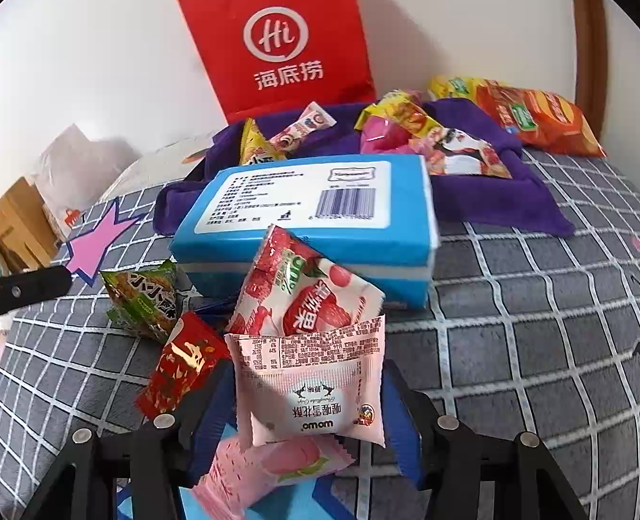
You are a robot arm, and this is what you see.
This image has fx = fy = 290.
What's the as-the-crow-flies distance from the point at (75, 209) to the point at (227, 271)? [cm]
about 56.7 centimeters
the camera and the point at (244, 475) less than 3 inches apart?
no
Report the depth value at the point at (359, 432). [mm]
about 104 millimeters
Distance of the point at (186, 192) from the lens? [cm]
about 25.1 centimeters
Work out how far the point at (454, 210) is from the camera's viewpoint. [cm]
about 20.8 centimeters
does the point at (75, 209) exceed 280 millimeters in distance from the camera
yes
